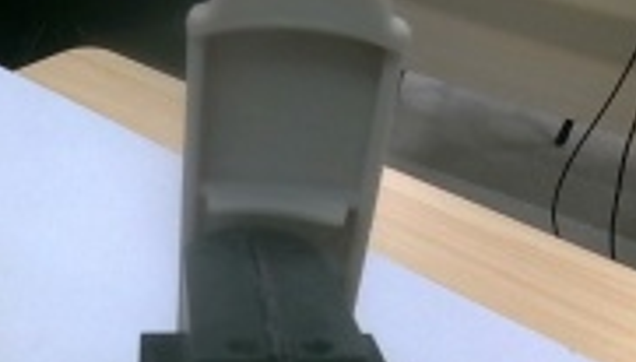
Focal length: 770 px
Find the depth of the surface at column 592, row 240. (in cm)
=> Approximately 157.2cm.
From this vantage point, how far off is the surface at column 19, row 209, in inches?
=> Approximately 13.8in.
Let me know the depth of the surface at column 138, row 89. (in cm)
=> Approximately 50.9cm.
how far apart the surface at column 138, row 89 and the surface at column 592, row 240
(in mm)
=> Approximately 1250mm.
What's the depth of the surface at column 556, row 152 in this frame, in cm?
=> Approximately 183.9cm.
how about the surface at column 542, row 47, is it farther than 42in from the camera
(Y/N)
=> Y.
